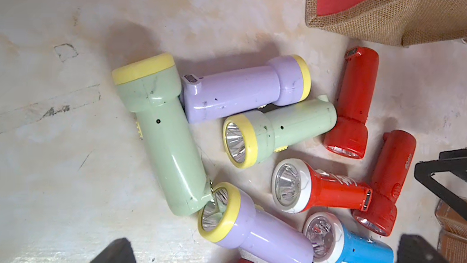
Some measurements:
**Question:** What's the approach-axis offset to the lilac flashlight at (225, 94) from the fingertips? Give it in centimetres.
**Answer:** About 16.3 centimeters

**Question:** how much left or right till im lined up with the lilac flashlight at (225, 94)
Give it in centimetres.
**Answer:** Left: 3.2 centimeters

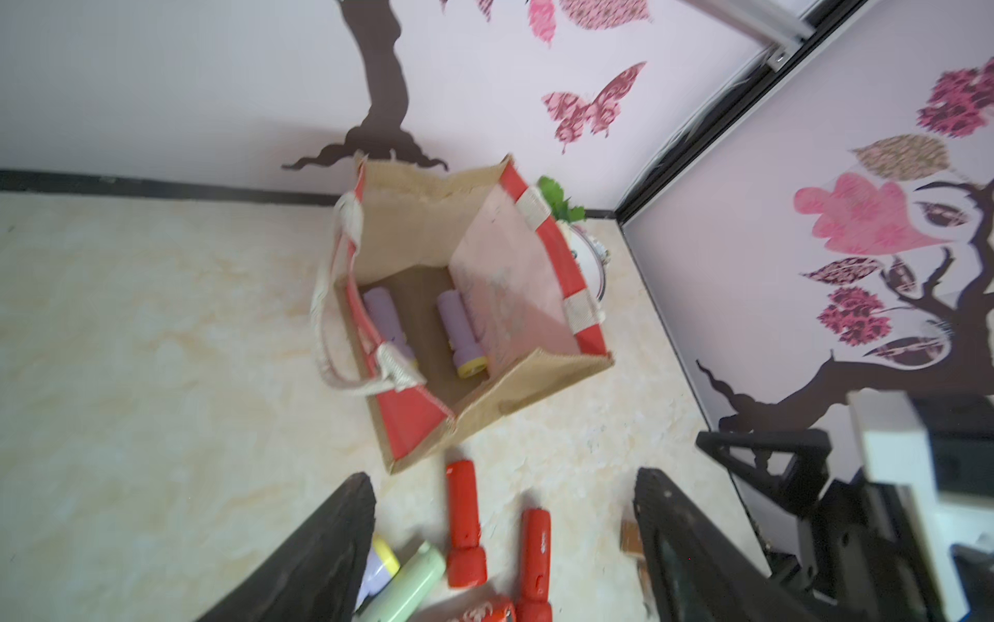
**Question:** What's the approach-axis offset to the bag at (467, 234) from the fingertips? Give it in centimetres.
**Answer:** About 42.3 centimeters

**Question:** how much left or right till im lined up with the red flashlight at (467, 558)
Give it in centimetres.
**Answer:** Left: 3.7 centimeters

